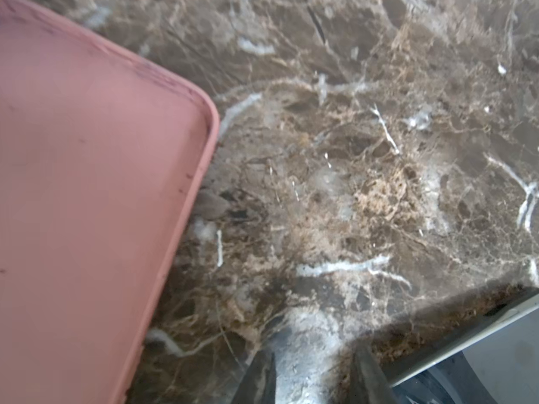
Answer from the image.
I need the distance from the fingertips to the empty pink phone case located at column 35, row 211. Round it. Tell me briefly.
I estimate 10 cm.
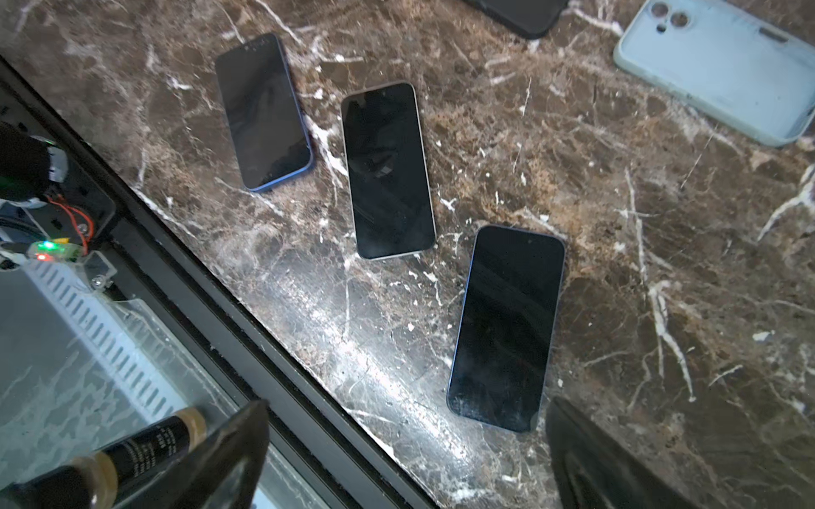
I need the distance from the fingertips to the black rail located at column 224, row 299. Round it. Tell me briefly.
I estimate 24 cm.
